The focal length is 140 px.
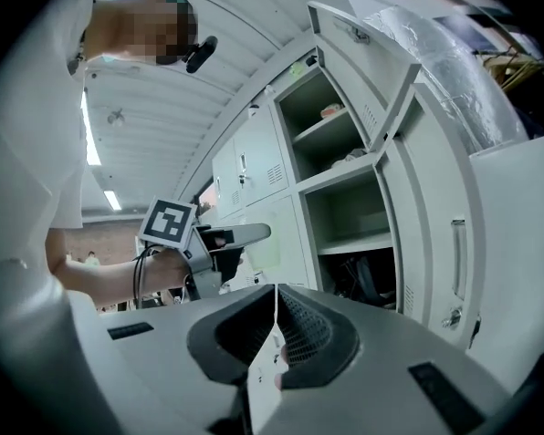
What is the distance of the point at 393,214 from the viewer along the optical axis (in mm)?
263

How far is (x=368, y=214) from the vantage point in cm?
59.4

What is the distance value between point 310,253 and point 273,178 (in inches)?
12.07

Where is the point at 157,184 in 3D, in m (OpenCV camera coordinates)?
(-2.676, -0.770, 2.657)

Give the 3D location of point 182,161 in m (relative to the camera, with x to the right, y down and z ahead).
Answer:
(-1.683, -1.042, 2.229)

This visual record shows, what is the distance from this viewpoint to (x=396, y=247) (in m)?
0.257

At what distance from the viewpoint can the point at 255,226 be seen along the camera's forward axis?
8.45 inches

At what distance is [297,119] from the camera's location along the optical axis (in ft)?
1.966

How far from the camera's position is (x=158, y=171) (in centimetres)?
225.2

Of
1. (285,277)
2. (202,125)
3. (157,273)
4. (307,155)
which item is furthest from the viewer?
(202,125)

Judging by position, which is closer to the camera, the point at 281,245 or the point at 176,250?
the point at 176,250

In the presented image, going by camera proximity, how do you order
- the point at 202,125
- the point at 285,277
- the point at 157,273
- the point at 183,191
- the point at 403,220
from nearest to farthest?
the point at 157,273 → the point at 403,220 → the point at 285,277 → the point at 202,125 → the point at 183,191

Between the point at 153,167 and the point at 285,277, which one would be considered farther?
the point at 153,167

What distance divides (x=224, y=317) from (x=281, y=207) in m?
0.451

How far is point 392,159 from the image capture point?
19.1cm

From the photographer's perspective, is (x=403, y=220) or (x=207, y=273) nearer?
(x=207, y=273)

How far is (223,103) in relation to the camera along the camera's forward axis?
1.355 m

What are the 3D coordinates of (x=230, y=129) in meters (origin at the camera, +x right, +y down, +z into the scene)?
(-0.534, -1.120, 1.560)

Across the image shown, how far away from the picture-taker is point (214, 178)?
866 millimetres

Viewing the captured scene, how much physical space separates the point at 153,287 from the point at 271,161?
51.9 centimetres

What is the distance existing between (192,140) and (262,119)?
74.86 inches

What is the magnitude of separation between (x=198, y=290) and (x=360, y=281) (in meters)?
0.405

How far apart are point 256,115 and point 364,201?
671 mm
